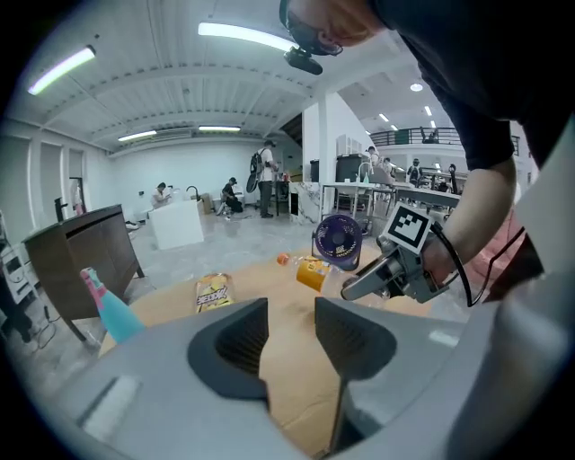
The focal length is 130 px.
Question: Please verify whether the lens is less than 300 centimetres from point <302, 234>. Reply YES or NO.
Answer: YES

